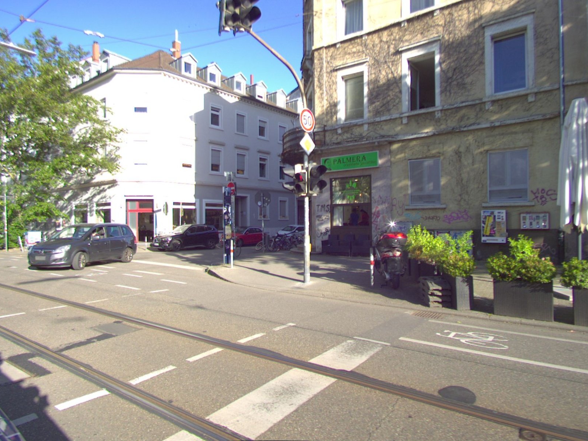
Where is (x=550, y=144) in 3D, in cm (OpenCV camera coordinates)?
(770, -222, 1145)

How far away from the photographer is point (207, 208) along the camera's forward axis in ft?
93.4

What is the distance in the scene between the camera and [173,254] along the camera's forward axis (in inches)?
740

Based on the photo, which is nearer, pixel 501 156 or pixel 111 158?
pixel 501 156

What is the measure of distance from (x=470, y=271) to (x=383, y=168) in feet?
26.3

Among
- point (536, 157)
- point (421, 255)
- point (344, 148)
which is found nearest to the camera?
point (421, 255)

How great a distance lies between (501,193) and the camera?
483 inches

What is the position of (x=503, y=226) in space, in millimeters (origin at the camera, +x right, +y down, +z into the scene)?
(6543, 187, 11872)

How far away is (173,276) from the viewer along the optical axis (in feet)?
35.9

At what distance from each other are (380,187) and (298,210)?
23.4 meters

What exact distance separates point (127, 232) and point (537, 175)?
15.0 metres

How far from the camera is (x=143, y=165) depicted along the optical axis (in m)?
25.5

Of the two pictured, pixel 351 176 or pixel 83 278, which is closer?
pixel 83 278

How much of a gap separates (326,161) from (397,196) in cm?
323

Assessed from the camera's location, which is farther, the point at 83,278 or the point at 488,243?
the point at 488,243

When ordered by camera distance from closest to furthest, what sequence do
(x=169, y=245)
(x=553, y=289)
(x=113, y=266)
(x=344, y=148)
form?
(x=553, y=289)
(x=113, y=266)
(x=344, y=148)
(x=169, y=245)

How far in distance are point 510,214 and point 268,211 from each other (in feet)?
77.1

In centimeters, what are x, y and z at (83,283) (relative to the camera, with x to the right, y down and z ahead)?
(-548, 160, 929)

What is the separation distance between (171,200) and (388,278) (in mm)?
20884

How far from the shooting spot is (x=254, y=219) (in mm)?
32341

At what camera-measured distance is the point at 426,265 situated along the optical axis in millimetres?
8261

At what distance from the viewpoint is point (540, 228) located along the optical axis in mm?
11558

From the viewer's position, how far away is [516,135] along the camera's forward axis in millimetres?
11923
